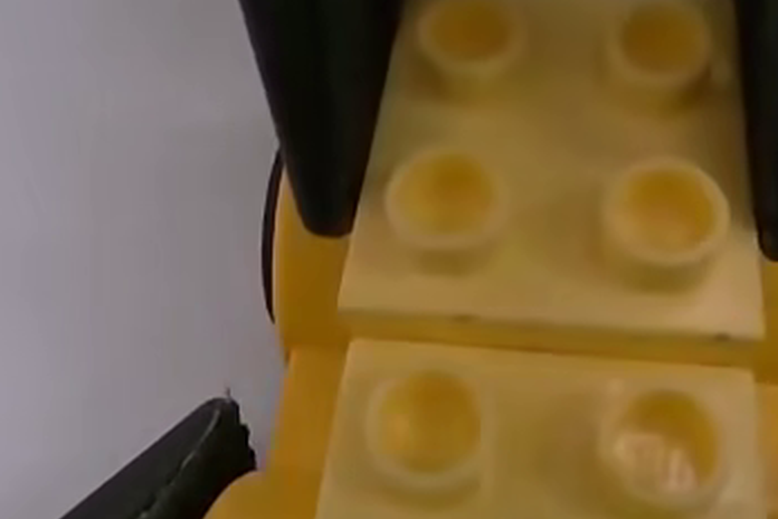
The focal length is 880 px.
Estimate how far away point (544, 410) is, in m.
0.06
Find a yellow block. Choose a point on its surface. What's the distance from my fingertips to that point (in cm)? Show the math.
Where the fingertips would meet: pixel (504, 453), depth ≈ 9.5 cm
Yellow block: pixel (522, 506), depth ≈ 5.7 cm
Forward = object depth − fingertip depth = 5.7 − 9.5 = -3.8 cm
Right of the fingertips ≈ 0.1 cm
Down from the fingertips ≈ -1.0 cm
Straight-line distance = √(forward² + right² + down²) = √((-3.8)² + 0.1² + (-1.0)²) = 3.9 cm
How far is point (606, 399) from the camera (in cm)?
6.1
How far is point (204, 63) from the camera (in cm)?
14.1
